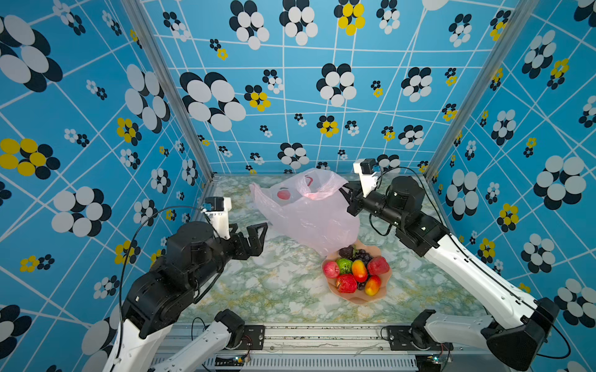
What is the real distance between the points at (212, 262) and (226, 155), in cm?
84.0
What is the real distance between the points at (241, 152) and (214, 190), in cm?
24.3
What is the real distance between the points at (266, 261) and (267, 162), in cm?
53.5
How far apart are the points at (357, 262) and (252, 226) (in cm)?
47.9
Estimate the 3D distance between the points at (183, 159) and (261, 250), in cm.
74.5
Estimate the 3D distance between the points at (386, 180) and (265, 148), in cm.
65.4
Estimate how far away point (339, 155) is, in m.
1.186
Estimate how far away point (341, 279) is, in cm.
79.5
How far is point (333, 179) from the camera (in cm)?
60.5
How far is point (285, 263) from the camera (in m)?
0.923
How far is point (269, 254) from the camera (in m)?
0.949
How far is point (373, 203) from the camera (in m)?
0.566
